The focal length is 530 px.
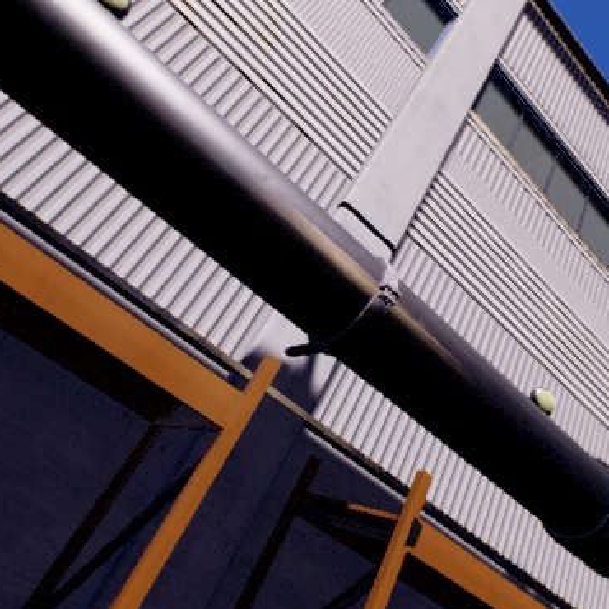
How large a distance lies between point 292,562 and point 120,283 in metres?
3.40

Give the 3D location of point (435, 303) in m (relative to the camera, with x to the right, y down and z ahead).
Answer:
(1.92, -0.03, 7.46)

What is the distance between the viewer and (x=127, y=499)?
5.17 metres

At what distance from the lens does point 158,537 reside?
3415mm

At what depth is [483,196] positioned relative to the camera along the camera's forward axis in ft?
27.5

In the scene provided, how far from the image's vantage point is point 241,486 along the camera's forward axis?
5484 mm

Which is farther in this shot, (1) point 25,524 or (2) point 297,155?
(2) point 297,155

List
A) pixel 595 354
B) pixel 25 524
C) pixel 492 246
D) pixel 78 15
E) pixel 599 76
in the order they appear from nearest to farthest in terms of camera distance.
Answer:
pixel 78 15 → pixel 25 524 → pixel 492 246 → pixel 595 354 → pixel 599 76

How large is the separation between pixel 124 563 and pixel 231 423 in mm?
2106

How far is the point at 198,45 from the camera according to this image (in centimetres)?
620

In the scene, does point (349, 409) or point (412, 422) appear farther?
point (412, 422)

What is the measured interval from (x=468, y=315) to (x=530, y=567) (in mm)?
3696

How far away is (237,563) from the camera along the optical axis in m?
5.57

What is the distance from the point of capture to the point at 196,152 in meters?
4.27

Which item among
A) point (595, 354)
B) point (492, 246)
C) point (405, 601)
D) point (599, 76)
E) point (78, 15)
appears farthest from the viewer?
point (599, 76)

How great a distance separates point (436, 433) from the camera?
571 cm

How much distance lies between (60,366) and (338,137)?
14.3 feet

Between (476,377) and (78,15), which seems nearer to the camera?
(78,15)

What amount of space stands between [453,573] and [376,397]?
2.51 metres

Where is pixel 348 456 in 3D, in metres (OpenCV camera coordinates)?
(0.55, 1.76, 6.32)

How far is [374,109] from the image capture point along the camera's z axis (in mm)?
7464

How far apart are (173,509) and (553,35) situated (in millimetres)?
11675

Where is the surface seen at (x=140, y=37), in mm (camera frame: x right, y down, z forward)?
(-1795, -2997, 5866)
